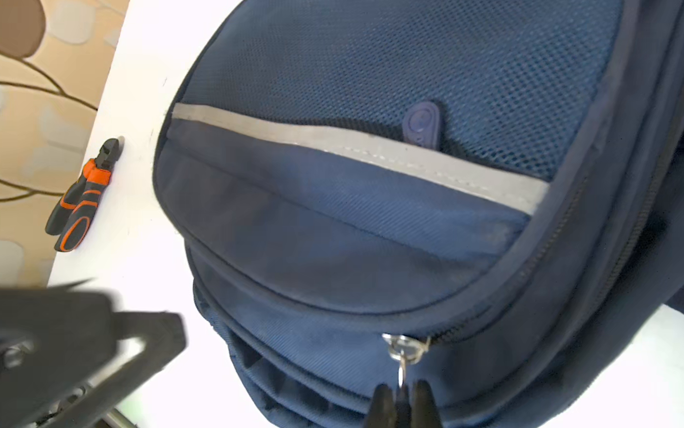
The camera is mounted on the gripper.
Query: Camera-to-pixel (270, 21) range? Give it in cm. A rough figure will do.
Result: 20 cm.
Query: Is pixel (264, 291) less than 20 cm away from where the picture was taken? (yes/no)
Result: Yes.
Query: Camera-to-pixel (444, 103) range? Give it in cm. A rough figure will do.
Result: 10 cm.
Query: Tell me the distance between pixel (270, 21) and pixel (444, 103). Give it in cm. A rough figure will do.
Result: 14 cm.
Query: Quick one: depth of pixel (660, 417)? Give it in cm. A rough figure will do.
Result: 15 cm.
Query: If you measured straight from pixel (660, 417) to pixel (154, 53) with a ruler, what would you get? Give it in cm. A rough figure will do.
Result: 62 cm.
